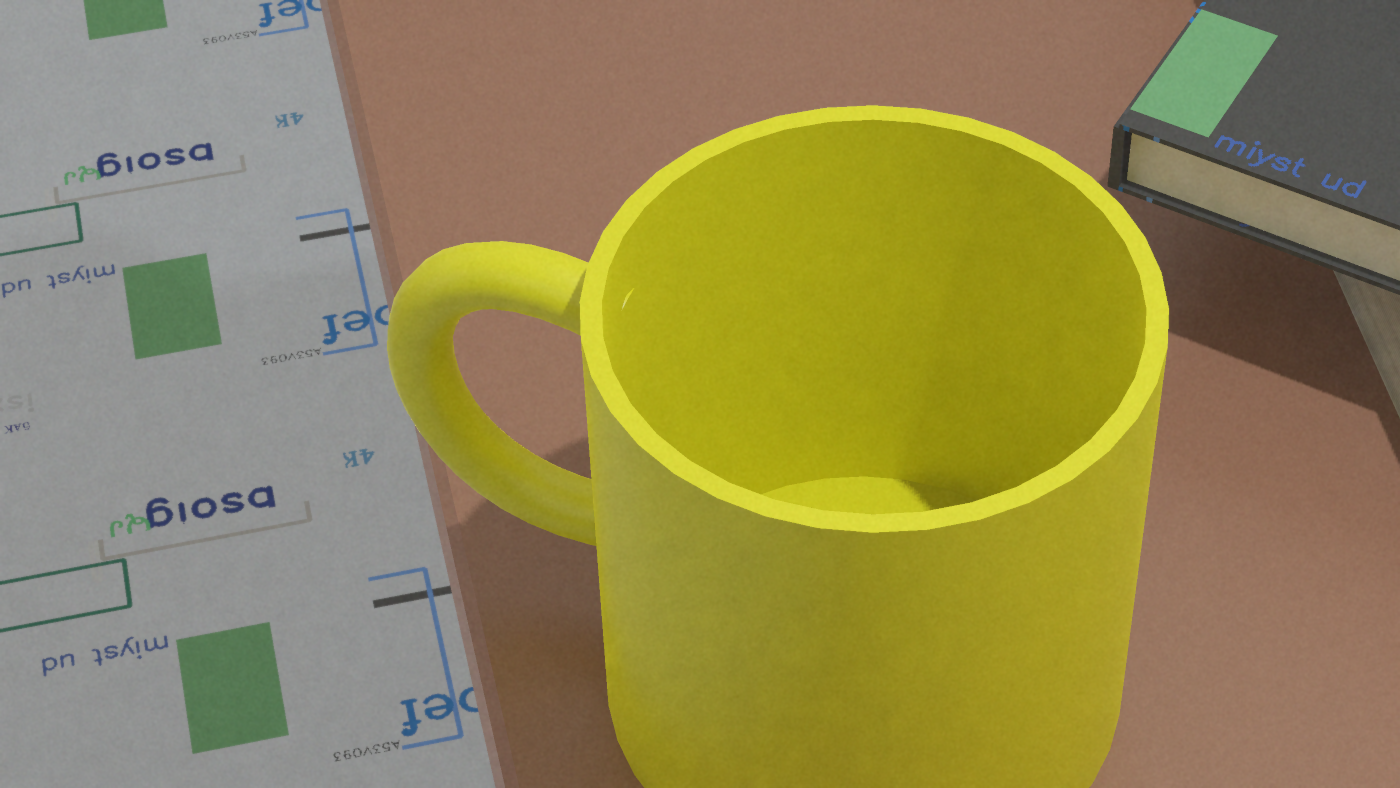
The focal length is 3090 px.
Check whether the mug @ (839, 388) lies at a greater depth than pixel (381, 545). no
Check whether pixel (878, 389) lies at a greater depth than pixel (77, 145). no
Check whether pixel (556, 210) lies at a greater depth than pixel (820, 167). yes
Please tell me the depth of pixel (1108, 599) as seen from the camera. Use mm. approximately 429 mm
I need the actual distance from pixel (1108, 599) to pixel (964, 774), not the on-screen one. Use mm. approximately 32 mm
